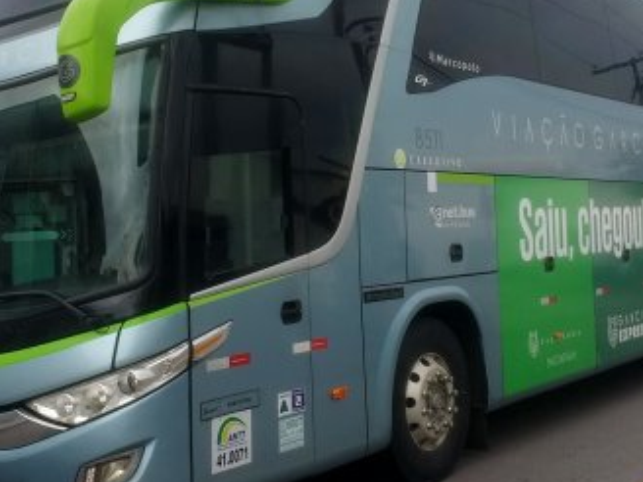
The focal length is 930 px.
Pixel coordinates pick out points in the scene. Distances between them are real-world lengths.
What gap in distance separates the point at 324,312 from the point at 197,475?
1166 mm

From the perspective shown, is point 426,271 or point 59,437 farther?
point 426,271

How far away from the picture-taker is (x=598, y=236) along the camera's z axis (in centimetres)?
817

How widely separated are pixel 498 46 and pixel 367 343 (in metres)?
2.68

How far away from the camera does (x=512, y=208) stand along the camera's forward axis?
691 centimetres

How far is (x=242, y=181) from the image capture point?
15.2 feet

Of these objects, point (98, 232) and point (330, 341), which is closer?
point (98, 232)

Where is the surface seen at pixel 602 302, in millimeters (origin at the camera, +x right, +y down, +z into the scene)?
(2446, 531, 8173)

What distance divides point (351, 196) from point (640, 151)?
4759 millimetres

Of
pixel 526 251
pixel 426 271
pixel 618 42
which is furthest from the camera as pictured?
pixel 618 42

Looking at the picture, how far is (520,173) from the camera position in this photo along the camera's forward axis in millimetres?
7006

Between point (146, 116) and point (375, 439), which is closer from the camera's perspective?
point (146, 116)

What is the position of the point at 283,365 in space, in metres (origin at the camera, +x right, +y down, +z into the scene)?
(-0.20, 0.63, 4.78)

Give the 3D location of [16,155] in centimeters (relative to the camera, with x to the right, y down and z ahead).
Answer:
(-149, -42, 451)

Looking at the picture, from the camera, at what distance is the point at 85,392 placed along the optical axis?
13.5 feet

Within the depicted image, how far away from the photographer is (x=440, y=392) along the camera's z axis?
606 cm

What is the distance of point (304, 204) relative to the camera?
196 inches

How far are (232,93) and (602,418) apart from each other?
5.13 m

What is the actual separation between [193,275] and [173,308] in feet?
0.65

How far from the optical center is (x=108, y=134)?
4287mm

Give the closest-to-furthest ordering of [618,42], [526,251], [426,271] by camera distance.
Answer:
[426,271], [526,251], [618,42]

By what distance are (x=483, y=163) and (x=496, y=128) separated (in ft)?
1.07

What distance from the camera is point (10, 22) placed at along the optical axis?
480 centimetres
